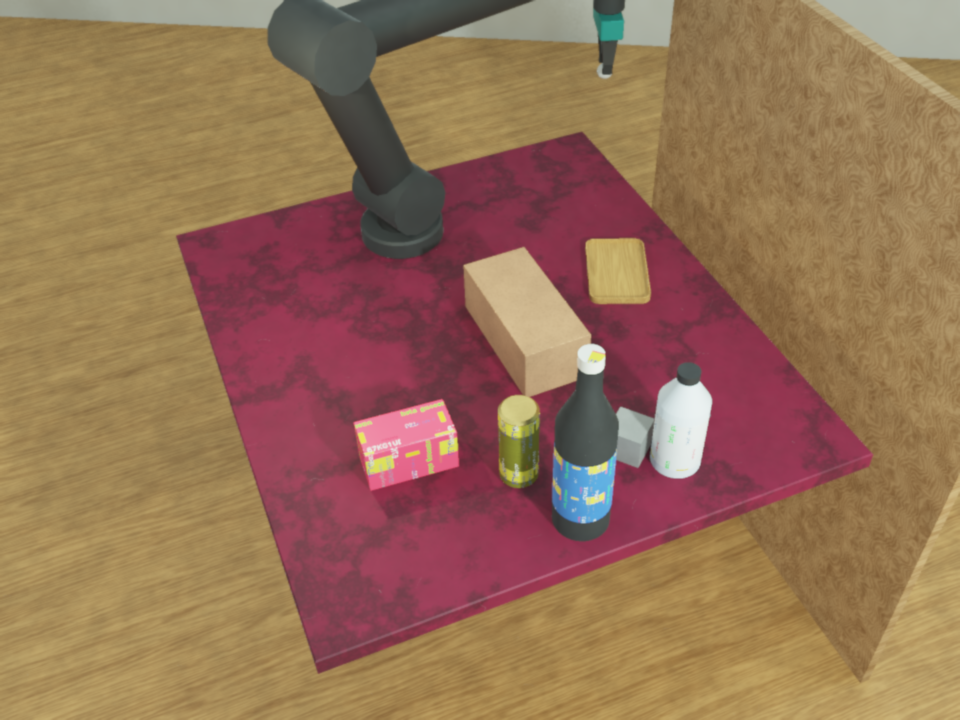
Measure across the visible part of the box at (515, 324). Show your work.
Actual size ≈ 13.1 cm
Opposite edges: (489, 342), (561, 296)
Size in pixels = √((561 - 489)² + (342 - 296)²) = 85 px
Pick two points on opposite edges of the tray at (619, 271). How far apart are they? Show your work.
Actual size ≈ 9.9 cm
Opposite edges: (587, 271), (647, 271)
Size in pixels = 647 - 587 = 60 px
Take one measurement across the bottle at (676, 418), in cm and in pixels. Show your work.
Actual size ≈ 6.6 cm
Opposite edges: (656, 415), (707, 424)
Size in pixels = √((707 - 656)² + (424 - 415)²) = 52 px
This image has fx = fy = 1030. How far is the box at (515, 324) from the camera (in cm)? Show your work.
Distance = focal length · actual size / size in pixels = 1030 · 13.1 / 85 = 158.7 cm
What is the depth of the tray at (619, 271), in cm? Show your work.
Distance = focal length · actual size / size in pixels = 1030 · 9.9 / 60 = 169.9 cm
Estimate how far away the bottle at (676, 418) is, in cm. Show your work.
Distance = focal length · actual size / size in pixels = 1030 · 6.6 / 52 = 130.7 cm
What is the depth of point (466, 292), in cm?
162.2
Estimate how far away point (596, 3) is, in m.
1.824
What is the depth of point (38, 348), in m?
2.730
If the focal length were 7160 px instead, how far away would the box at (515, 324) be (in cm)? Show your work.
Distance = focal length · actual size / size in pixels = 7160 · 13.1 / 85 = 1103.5 cm
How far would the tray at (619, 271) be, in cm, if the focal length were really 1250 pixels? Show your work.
Distance = focal length · actual size / size in pixels = 1250 · 9.9 / 60 = 206.2 cm
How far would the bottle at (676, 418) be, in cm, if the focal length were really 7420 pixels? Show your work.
Distance = focal length · actual size / size in pixels = 7420 · 6.6 / 52 = 941.8 cm
